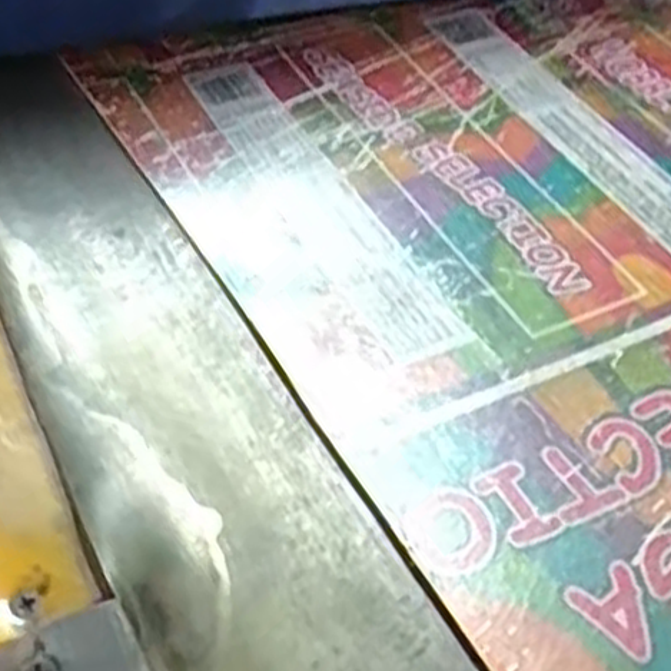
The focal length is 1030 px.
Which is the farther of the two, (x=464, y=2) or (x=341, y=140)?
(x=464, y=2)

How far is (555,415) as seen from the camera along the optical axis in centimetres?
30.6

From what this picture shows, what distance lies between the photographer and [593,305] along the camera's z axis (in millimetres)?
338

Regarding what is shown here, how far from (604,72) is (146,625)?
0.296 m

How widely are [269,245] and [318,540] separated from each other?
0.103m

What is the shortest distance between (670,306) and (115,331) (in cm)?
17.6

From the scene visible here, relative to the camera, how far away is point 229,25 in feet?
1.318

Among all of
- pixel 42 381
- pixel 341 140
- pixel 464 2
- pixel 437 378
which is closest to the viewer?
pixel 42 381

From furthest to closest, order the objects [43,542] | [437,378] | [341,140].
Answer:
1. [341,140]
2. [437,378]
3. [43,542]

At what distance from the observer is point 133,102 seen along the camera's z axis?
1.202 feet

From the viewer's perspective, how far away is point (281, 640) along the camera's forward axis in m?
0.248

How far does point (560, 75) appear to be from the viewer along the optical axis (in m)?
0.420

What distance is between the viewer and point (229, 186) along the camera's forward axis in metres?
0.347

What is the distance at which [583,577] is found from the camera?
0.895 ft

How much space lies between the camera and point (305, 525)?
0.269m

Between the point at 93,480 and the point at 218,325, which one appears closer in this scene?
the point at 93,480

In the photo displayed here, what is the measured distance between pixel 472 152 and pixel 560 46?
8.9 cm

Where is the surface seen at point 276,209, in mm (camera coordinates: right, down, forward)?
(-20, -42, 343)

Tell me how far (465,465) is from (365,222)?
97mm

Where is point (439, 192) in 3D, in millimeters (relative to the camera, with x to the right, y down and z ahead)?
(36, -50, 363)

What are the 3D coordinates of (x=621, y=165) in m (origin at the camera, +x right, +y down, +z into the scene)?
(0.105, -0.063, 0.387)

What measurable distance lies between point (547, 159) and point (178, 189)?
138 millimetres

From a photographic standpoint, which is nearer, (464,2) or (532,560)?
(532,560)
